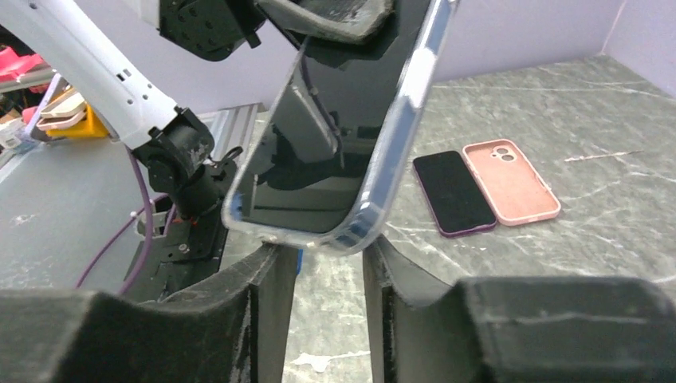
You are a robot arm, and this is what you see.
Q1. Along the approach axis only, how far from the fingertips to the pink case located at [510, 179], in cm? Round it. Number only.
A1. 23

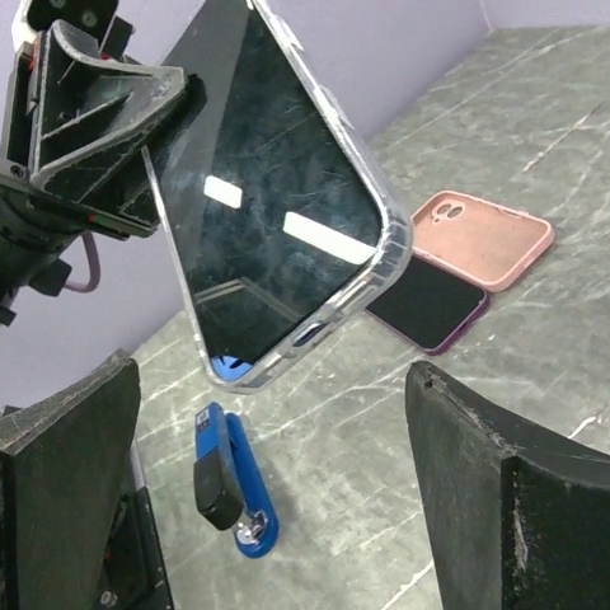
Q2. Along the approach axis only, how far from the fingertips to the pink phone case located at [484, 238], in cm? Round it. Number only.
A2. 28

